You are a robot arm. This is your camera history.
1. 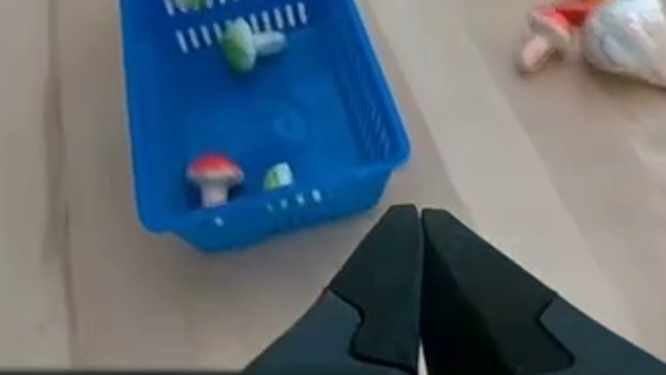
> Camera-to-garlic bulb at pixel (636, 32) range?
It's about 32.3 cm away.
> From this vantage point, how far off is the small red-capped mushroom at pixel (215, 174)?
It's roughly 31.4 cm from the lens.
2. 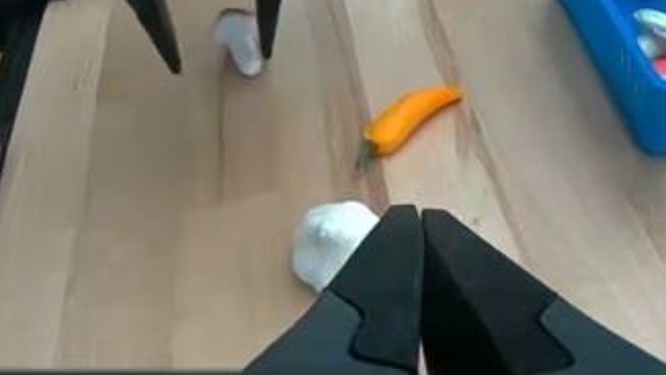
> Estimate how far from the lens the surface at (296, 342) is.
Estimated at 6.5 cm.
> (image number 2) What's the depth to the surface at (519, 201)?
It's about 27.3 cm away.
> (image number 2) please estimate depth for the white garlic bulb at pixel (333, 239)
24.7 cm, roughly.
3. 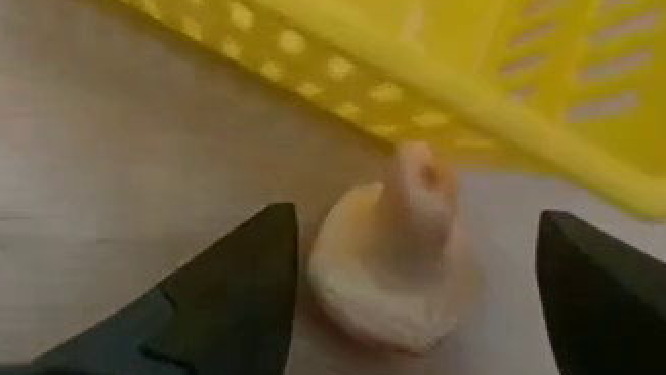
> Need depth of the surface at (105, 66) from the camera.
It's roughly 11.8 cm from the lens.
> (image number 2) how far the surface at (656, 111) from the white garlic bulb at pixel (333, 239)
Close to 13.0 cm.
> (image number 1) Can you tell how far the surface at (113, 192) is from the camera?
Roughly 34.5 cm from the viewpoint.
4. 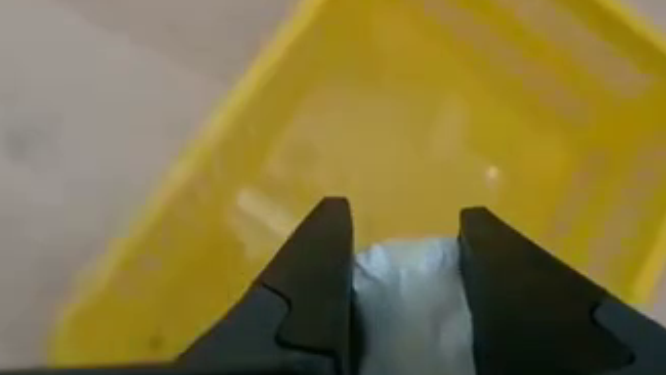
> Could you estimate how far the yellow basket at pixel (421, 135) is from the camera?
Roughly 21.9 cm from the viewpoint.
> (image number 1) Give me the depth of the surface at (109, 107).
It's about 37.3 cm away.
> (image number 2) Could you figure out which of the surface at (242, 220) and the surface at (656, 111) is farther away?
Looks like the surface at (242, 220).
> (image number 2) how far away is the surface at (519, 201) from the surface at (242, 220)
Just about 11.7 cm.
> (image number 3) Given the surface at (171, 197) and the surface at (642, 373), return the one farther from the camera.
The surface at (171, 197) is further away.
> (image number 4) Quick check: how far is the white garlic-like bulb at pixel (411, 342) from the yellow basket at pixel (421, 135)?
About 13.1 cm apart.
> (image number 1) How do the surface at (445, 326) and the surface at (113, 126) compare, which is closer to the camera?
The surface at (445, 326), I think.
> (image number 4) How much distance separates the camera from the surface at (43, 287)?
Roughly 19.1 cm.
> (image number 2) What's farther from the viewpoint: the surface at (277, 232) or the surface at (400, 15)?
The surface at (400, 15) lies farther out.
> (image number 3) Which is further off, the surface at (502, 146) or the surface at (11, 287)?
The surface at (11, 287).
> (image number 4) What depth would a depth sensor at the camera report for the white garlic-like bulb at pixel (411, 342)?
Approximately 9.5 cm.
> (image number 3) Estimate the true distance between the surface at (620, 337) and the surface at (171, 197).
They're about 7.4 cm apart.
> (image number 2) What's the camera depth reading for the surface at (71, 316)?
Somewhere near 27.8 cm.
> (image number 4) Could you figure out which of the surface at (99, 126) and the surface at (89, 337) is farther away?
That's the surface at (99, 126).
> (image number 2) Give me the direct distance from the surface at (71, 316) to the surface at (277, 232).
Roughly 8.9 cm.
